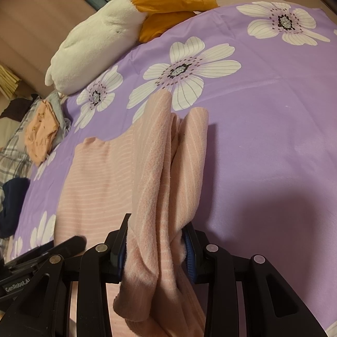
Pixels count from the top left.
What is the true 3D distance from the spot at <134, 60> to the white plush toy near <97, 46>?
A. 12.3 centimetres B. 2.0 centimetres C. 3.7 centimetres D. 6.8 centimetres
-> A
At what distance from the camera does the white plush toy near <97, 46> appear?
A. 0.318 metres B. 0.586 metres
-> A
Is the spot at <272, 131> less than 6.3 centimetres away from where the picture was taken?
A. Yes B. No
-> B
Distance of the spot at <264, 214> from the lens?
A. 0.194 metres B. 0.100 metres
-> B
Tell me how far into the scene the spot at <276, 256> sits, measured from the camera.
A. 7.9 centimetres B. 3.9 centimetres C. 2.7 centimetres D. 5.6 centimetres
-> A
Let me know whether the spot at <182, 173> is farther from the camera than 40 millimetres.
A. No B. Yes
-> B
